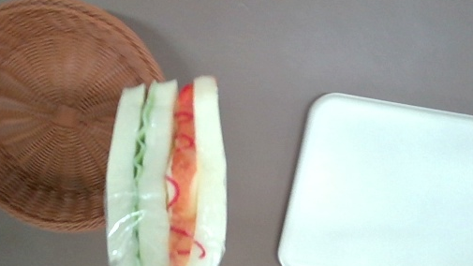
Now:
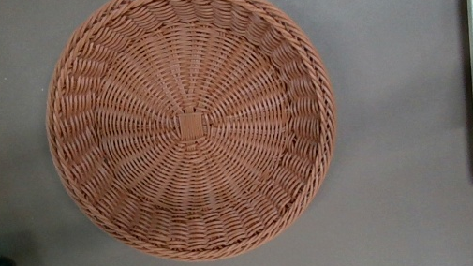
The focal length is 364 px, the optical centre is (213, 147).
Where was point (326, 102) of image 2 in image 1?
hidden
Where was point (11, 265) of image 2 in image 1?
out of view
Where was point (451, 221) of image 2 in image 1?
out of view
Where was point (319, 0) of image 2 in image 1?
[202, 64]
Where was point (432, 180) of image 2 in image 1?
[243, 239]
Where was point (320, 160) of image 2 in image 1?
hidden
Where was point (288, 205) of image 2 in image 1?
hidden
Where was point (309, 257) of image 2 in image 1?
hidden
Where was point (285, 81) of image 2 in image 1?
hidden
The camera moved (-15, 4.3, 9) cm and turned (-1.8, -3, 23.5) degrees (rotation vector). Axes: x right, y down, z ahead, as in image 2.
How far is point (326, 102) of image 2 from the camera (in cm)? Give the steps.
Same point in image 1: hidden, so can't triangulate
Estimated depth ≈ 36.0 cm
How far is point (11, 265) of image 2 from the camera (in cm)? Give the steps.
Same point in image 1: out of view, so can't triangulate
Estimated depth ≈ 46.4 cm
